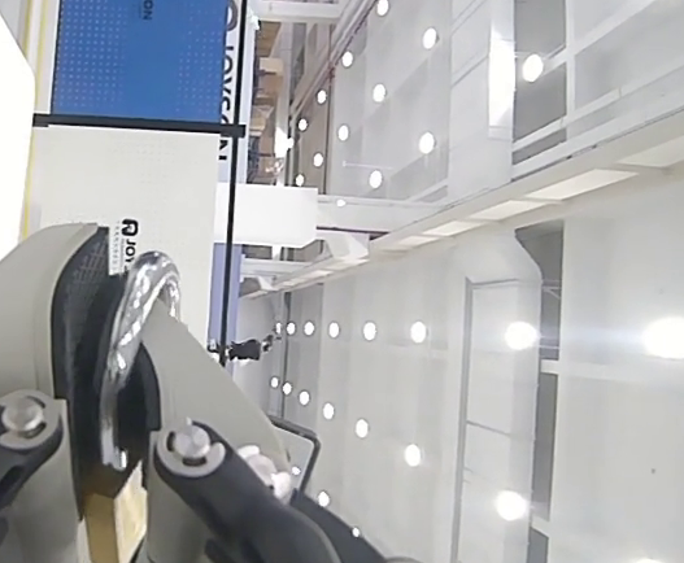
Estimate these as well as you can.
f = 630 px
Prompt: What's farther from the viewpoint: the spot at pixel 467,462 or the spot at pixel 679,310?
Response: the spot at pixel 467,462

Prompt: Let me know how far beyond the spot at pixel 213,165 the spot at pixel 470,68 sits along the viewing direction.
Response: 2.46 meters

Prompt: How far is the spot at pixel 674,546 away from the spot at pixel 383,384?
Response: 2.90 meters

Prompt: Distance from the spot at pixel 679,310 to the spot at pixel 410,457?
Response: 2.82 meters

Prompt: dist the spot at pixel 470,68 to the spot at pixel 467,462?
Response: 3.36 meters

Prompt: Compute the depth of the spot at pixel 383,384 in camera coordinates.
Response: 6.86 meters

Prompt: Of the spot at pixel 410,457 and the spot at pixel 674,546, which has the smaller depth?
Response: the spot at pixel 674,546

